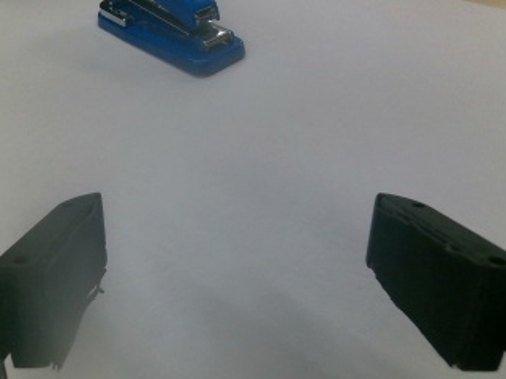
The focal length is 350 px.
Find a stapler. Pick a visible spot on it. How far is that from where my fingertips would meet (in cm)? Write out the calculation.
Where the fingertips would meet: at (232, 209), depth: about 11.2 cm
Stapler: at (176, 30), depth: about 24.3 cm
Ahead = object depth - fingertip depth = 24.3 - 11.2 = 13.1 cm
Right of the fingertips: about -2.9 cm
Down from the fingertips: about -11.9 cm
Total distance = sqrt(ahead^2 + right^2 + down^2) = sqrt(13.1^2 + (-2.9)^2 + (-11.9)^2) = 17.9 cm
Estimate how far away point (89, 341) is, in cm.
12.3
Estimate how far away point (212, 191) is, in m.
0.169
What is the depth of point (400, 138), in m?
0.191
